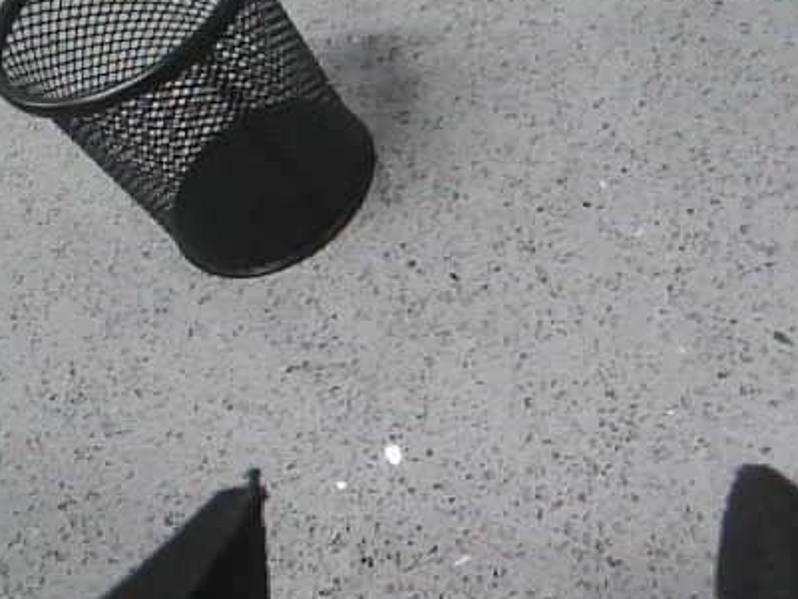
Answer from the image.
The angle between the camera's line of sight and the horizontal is 51°.
